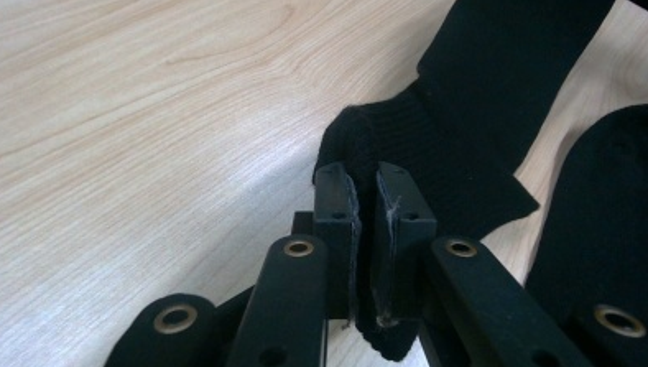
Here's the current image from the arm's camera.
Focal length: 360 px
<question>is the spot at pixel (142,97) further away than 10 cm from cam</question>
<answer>yes</answer>
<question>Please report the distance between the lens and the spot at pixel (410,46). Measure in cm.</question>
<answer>approximately 25.1 cm</answer>
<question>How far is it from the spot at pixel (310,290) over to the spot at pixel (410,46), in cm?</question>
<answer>approximately 23.1 cm</answer>
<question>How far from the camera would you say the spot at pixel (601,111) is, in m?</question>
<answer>approximately 0.257 m</answer>
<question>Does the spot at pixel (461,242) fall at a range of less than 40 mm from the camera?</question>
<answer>no</answer>
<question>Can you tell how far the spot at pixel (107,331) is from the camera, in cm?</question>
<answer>approximately 12.9 cm</answer>
